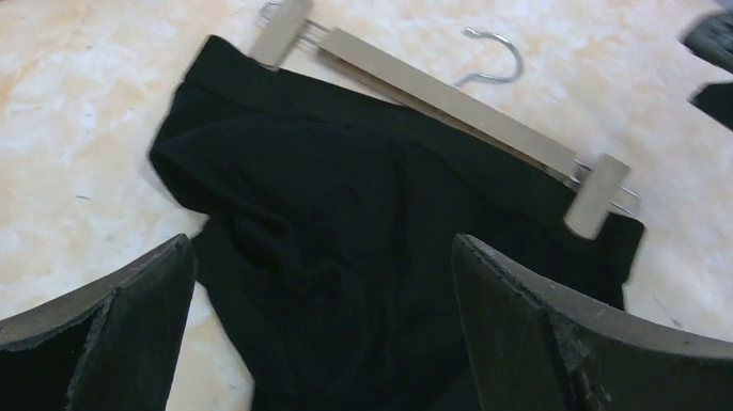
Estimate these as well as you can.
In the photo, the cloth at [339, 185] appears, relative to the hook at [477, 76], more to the left.
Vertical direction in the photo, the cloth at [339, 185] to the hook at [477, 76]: up.
